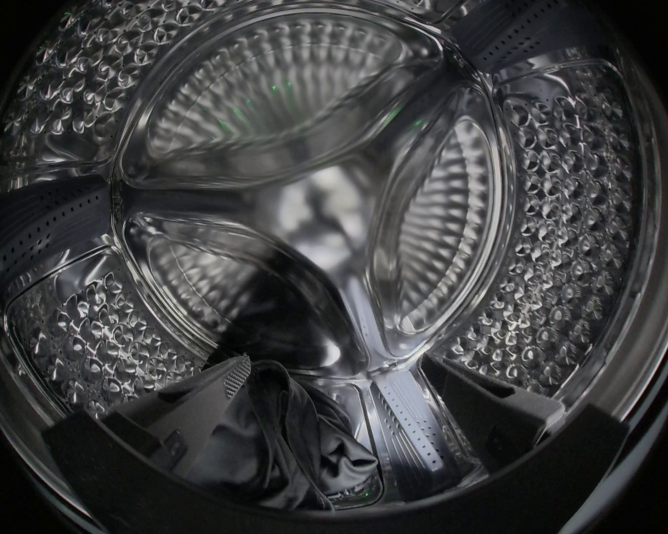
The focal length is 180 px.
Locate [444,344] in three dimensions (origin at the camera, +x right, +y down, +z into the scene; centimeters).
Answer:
(16.4, 11.6, 23.6)

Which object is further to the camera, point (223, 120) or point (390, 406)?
point (390, 406)

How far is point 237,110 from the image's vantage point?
119 millimetres

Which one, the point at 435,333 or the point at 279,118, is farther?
the point at 435,333

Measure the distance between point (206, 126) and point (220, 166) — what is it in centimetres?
4.6

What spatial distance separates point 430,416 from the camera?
0.165 meters

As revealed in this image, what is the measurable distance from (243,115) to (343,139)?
9.1cm

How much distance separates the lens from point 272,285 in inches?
7.23

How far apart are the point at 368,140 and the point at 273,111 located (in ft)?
0.278

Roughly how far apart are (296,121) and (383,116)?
75 millimetres

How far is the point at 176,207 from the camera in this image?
0.141m

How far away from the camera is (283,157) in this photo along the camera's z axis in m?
0.134

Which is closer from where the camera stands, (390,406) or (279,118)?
(279,118)

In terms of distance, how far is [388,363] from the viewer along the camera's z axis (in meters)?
0.251

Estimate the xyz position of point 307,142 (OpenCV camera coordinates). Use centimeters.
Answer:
(-2.1, -10.1, 13.1)

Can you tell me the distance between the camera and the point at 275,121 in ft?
0.409

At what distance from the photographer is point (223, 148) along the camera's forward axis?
0.127 meters

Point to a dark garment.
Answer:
(297, 440)
